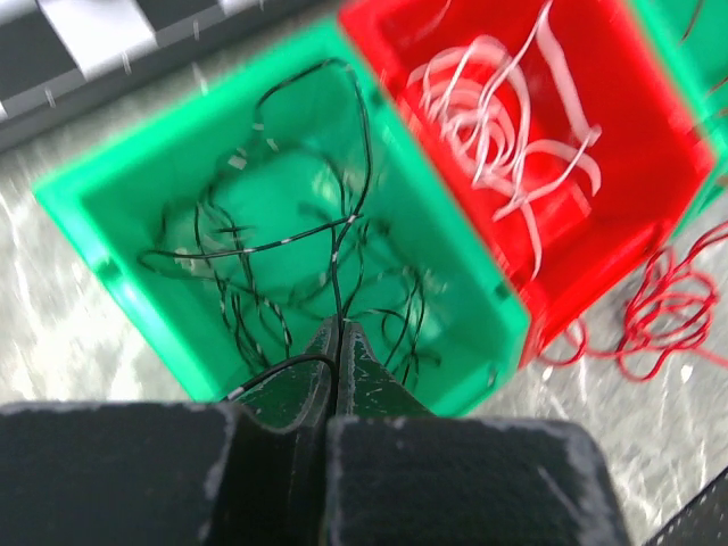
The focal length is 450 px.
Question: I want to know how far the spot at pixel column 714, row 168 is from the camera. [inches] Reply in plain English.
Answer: Along the camera's viewing axis, the spot at pixel column 714, row 168 is 8.2in out.

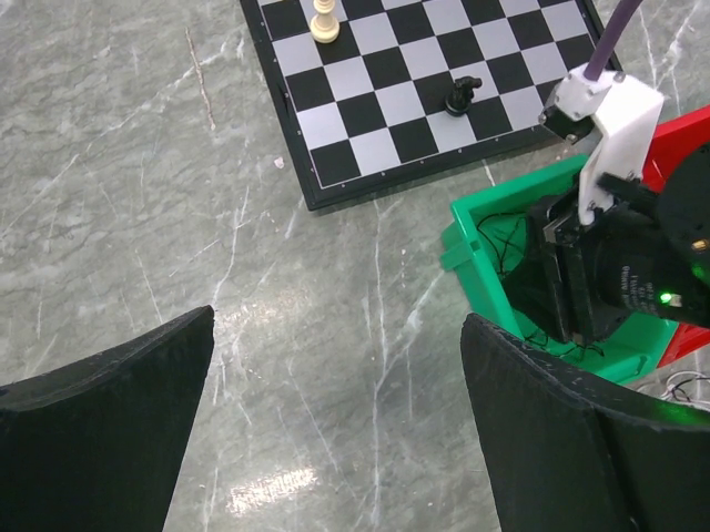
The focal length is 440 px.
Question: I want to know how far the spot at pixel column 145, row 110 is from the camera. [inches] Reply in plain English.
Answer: Along the camera's viewing axis, the spot at pixel column 145, row 110 is 15.1in out.

